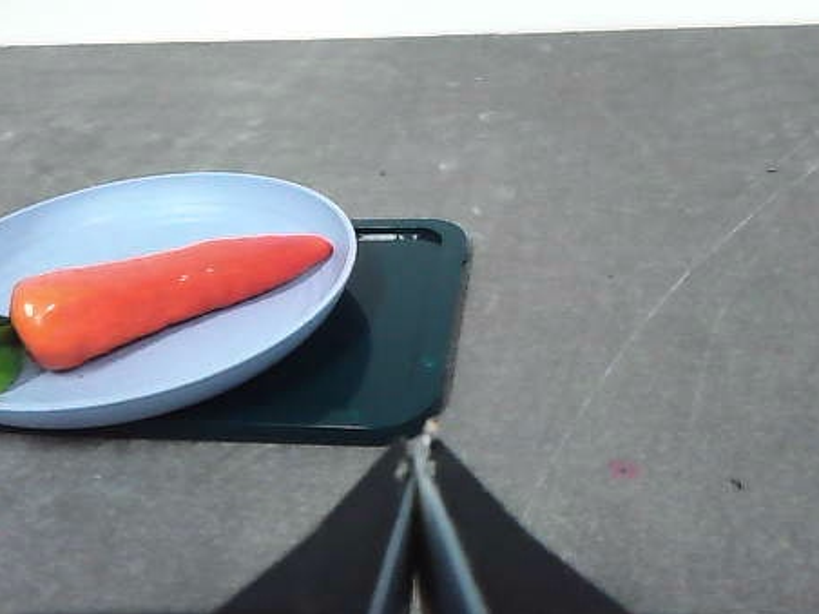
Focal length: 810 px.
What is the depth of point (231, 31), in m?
0.756
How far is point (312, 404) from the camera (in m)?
0.315
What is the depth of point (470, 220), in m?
0.439
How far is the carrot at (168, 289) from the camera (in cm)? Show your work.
Actual size ≈ 13.7 cm
Edge pixels: (16, 331), (331, 246)
Apparent size = √((331 - 16)² + (331 - 246)²) = 326 px
Depth = focal length × actual size / apparent size = 810 × 13.7 / 326 = 34.0 cm
